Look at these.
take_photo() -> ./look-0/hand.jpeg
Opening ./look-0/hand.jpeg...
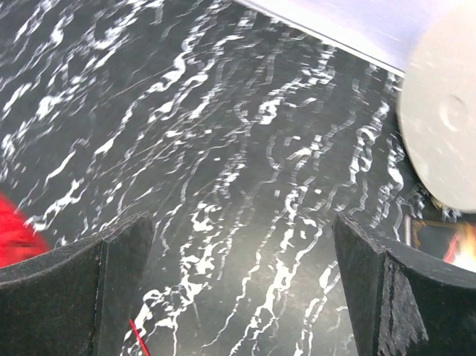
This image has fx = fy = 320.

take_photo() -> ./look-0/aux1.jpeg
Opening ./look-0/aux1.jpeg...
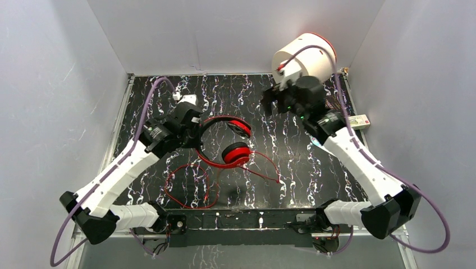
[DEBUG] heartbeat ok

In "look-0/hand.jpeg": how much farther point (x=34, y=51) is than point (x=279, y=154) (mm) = 78
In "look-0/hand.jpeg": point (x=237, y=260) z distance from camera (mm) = 432
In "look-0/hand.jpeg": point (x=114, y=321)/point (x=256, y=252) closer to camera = point (x=114, y=321)
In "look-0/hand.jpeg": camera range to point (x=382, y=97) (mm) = 515
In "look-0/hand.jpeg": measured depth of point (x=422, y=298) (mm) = 69
